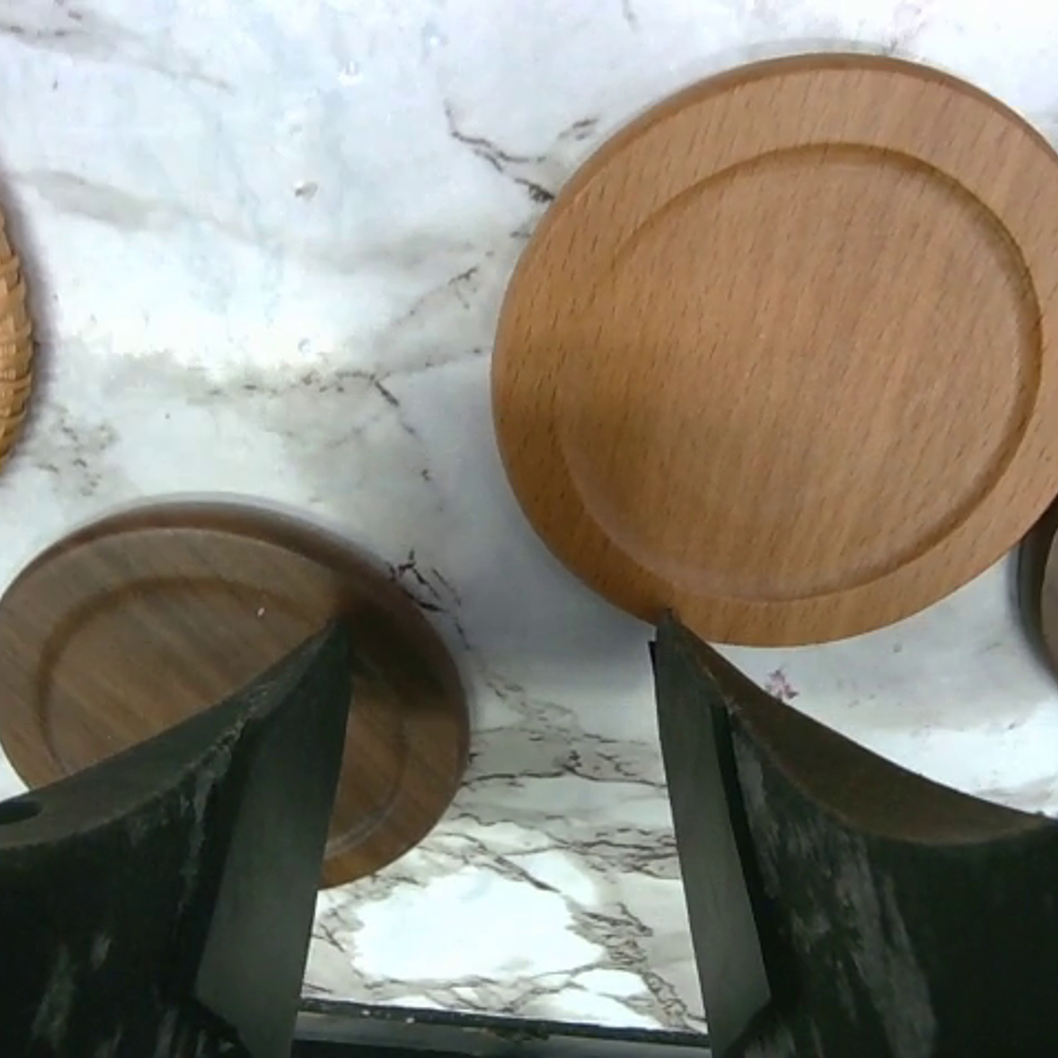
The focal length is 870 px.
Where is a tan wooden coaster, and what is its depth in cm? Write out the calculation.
Location: (807, 325)
Edge pixels: (621, 605), (985, 95)
Span in pixels = √((985 − 621)² + (605 − 95)²) = 627 px
Real span ≈ 8.9 cm
Depth = focal length × real span / span in pixels = 870 × 8.9 / 627 = 12.3 cm
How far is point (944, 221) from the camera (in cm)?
11.7
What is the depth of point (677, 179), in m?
0.115
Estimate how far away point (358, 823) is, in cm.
17.3
